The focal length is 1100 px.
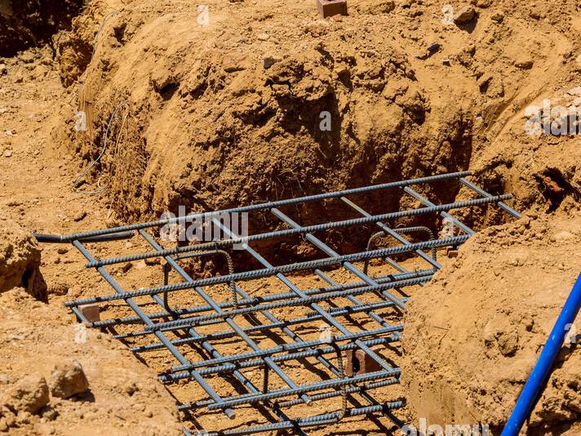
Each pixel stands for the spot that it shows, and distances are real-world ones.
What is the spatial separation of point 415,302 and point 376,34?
4.02m

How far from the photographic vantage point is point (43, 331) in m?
5.72

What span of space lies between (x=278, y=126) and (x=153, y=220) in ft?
4.80

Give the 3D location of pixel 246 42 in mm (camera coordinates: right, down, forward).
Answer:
(-376, -1500, 9434)

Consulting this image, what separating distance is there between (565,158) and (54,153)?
5828mm

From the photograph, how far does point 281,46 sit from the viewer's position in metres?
9.29

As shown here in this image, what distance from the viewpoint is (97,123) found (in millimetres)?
11182

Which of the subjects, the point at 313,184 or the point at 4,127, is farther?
the point at 4,127

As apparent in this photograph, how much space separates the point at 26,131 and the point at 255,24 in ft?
13.3

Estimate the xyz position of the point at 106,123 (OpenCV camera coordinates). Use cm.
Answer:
(-184, -95, 1093)

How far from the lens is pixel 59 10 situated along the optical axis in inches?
564

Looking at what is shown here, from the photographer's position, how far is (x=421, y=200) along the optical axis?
8.66m

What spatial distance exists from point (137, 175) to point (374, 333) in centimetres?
362

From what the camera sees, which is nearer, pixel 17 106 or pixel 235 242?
pixel 235 242

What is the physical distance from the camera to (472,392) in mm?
5398

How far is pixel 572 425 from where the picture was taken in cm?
488

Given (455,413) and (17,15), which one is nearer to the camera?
(455,413)

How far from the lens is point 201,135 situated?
29.8 feet

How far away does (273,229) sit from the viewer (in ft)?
30.6

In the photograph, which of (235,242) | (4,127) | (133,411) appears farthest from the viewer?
(4,127)

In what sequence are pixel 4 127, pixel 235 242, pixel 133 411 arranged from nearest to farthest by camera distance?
pixel 133 411
pixel 235 242
pixel 4 127

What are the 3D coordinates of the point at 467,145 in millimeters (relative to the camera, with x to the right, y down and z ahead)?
(1497, -611, 9519)

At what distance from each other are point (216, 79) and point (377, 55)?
140cm
